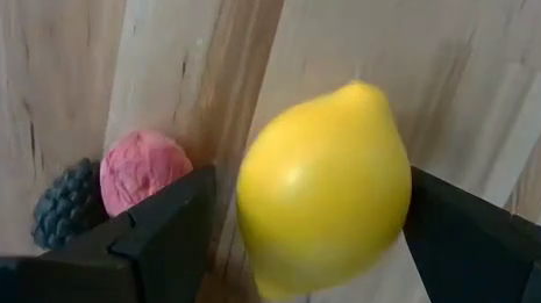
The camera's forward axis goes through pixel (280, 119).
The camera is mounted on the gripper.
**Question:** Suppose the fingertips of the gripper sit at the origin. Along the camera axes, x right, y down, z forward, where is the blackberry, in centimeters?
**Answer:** (-7.1, 0.7, -0.1)

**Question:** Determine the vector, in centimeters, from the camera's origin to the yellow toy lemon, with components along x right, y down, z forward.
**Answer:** (1.0, 1.2, 8.3)

